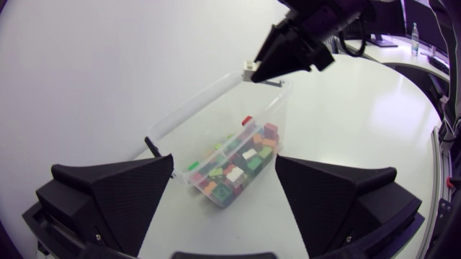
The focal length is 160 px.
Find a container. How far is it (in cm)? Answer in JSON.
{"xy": [223, 150], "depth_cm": 21.8}
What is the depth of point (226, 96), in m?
0.43
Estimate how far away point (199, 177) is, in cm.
20.2
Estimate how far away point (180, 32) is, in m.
0.53
